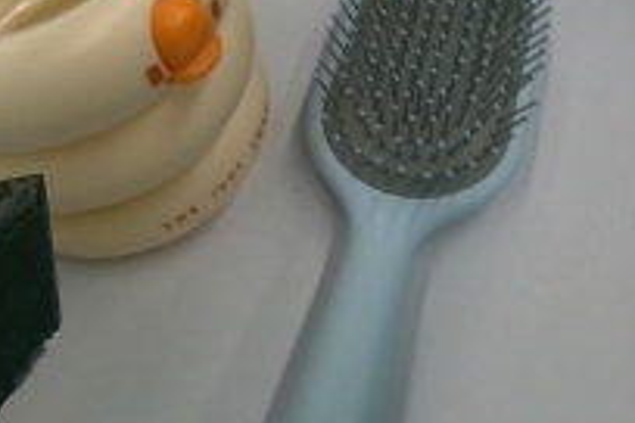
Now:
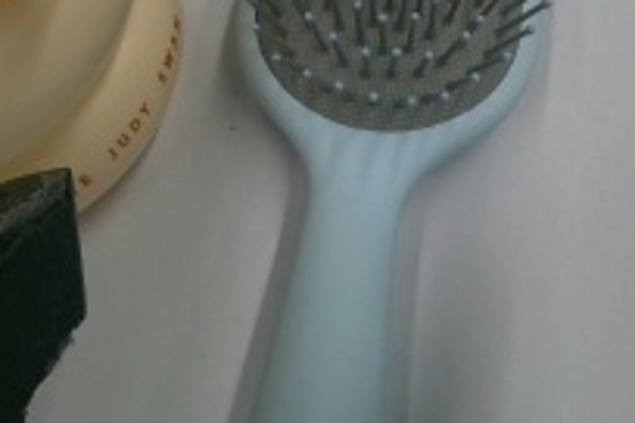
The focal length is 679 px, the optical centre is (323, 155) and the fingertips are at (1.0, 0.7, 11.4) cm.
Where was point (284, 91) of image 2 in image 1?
[338, 162]
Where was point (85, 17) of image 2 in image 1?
[216, 100]
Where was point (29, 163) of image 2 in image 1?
[161, 192]
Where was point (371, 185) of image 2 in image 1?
[394, 235]
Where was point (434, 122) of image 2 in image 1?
[443, 194]
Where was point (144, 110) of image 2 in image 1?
[239, 166]
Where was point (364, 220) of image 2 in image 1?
[385, 262]
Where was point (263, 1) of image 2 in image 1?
[329, 99]
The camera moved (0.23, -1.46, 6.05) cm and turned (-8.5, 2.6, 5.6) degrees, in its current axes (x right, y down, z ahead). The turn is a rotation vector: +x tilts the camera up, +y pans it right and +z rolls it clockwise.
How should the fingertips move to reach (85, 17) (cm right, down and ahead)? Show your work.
In image 1: (216, 100)
Lens distortion: small
Without the rotation = (216, 100) rotated by (8.5, -2.6, -5.6) degrees = (171, 9)
Shift in x = 171 - 85 = 86 px
Pixels from centre = 171 - 323 = -152 px
Depth = (focal length × move right - pixels from centre × move ahead) / shift = (679 × 0.23 - (-152) × 6.05) / 86 = (156.17 - (-919.6)) / 86 = 1075.77 / 86 = 12.5 cm
Right of the camera = (x - centre x) × depth / focal length = (85 - 323) × 12.5 / 679 = -4.4 cm
Down from the camera = (y - centre y) × depth / focal length = (17 - 155) × 12.5 / 679 = -2.5 cm
From the fingertips = (right, down, depth) - fingertips = (-4.4, -2.5, 12.5) - (1.0, 0.7, 11.4) = (-5.4, -3.2, 1.1) cm
Is that point where the fingertips would close? no
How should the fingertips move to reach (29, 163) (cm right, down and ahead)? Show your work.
In image 1: (161, 192)
Lens distortion: small
Without the rotation = (161, 192) rotated by (8.5, -2.6, -5.6) degrees = (127, 108)
Shift in x = 127 - 29 = 98 px
Pixels from centre = 127 - 323 = -196 px
Depth = (focal length × move right - pixels from centre × move ahead) / shift = (679 × 0.23 - (-196) × 6.05) / 98 = (156.17 - (-1185.8)) / 98 = 1341.97 / 98 = 13.7 cm
Right of the camera = (x - centre x) × depth / focal length = (29 - 323) × 13.7 / 679 = -5.9 cm
Down from the camera = (y - centre y) × depth / focal length = (163 - 155) × 13.7 / 679 = 0.2 cm
From the fingertips = (right, down, depth) - fingertips = (-5.9, 0.2, 13.7) - (1.0, 0.7, 11.4) = (-6.9, -0.5, 2.3) cm
Is that point where the fingertips would close? no
